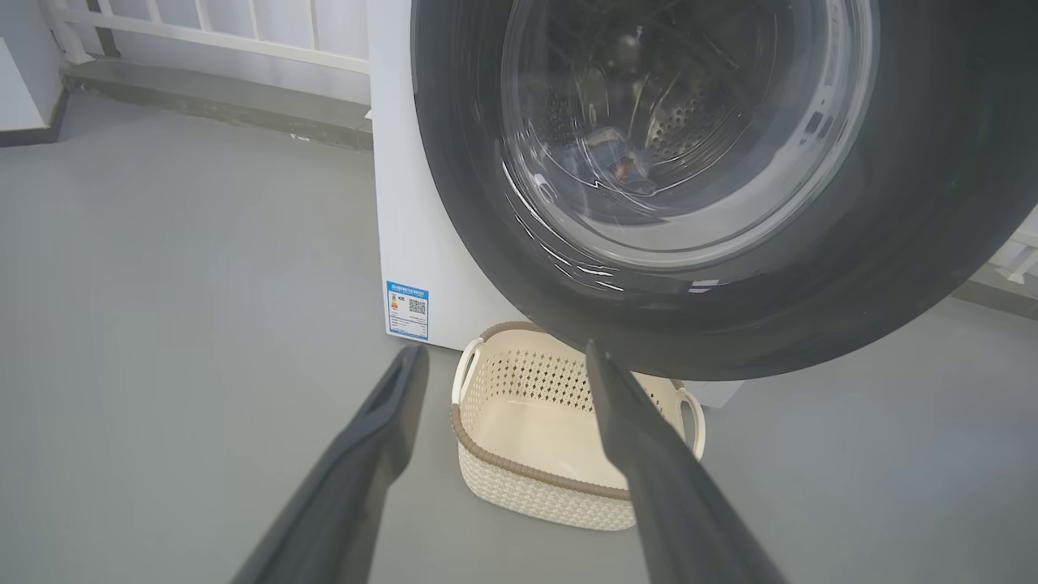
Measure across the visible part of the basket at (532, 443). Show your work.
Physical size ~ 24.0 cm
Edge pixels: (493, 328), (559, 522)
Size in the image = sqrt((559 - 493)**2 + (522 - 328)**2) = 205 px
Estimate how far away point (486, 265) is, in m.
0.44
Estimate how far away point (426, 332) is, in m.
0.63
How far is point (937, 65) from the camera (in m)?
0.29
